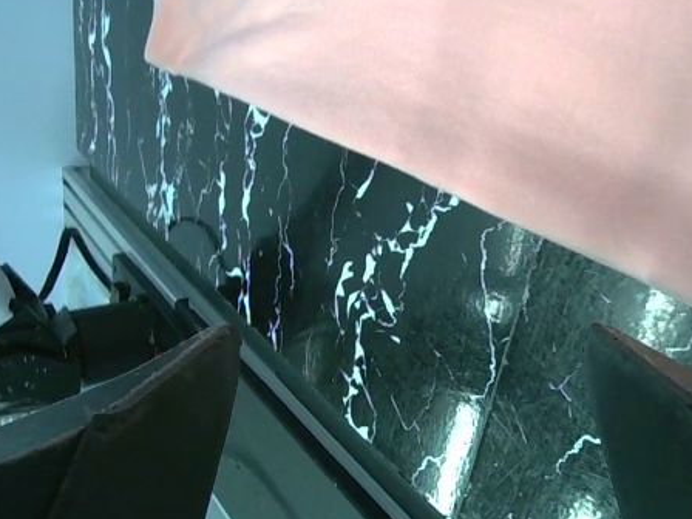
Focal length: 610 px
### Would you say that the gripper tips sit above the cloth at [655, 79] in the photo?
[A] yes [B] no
[B]

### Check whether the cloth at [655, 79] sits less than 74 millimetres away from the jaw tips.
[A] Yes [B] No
[B]

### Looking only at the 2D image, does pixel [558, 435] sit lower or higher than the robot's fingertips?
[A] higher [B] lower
[B]

